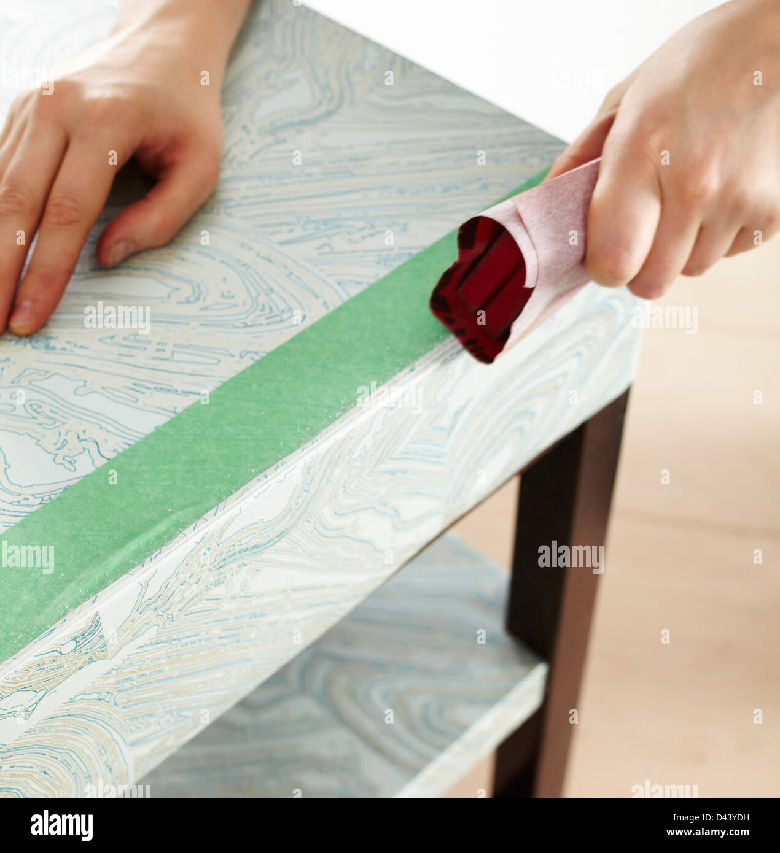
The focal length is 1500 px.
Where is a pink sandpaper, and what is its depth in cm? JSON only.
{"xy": [516, 264], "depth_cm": 55.2}
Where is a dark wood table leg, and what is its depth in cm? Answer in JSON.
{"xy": [556, 592], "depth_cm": 78.9}
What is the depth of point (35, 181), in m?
0.601
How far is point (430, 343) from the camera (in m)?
0.573
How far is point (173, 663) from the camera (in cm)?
55.3
